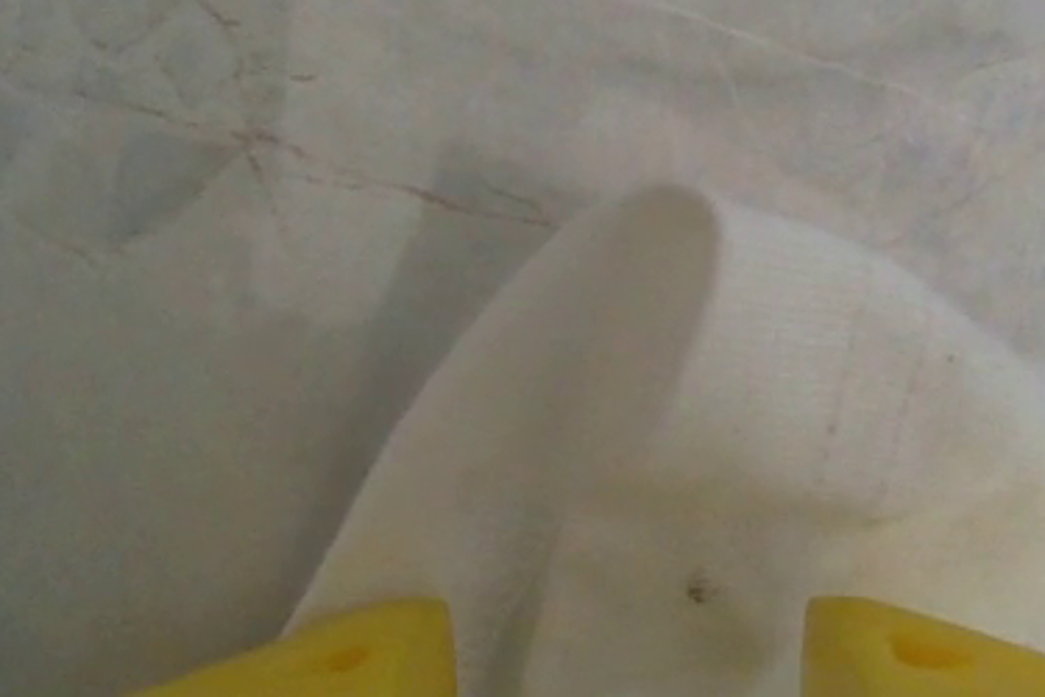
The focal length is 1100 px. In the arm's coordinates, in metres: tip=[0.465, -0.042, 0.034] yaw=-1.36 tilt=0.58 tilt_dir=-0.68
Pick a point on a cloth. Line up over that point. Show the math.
Cloth: at (711, 419)
Going straight down, the gripper lands at: (585, 618)
Gap right in the image: about 0.012 m
Gap up in the image: about 0.018 m
Image right, in the arm's axes = (cos(yaw), sin(yaw)) = (cos(-1.36), sin(-1.36)) = (0.209, -0.978)
Image up, in the arm's axes = (-sin(yaw), cos(yaw)) = (0.978, 0.209)
Move = gap right * image right + gap up * image up = 0.012 * (0.209, -0.978) + 0.018 * (0.978, 0.209) = (0.020, -0.008) m
Goal = tip + move = (0.465, -0.042) + (0.020, -0.008) = (0.485, -0.050) m
Distance to move = sqrt(0.020^2 + (-0.008)^2) = 0.022 m
Lined up before moving (within 0.02 m)? 0.022 >= 0.02, so no
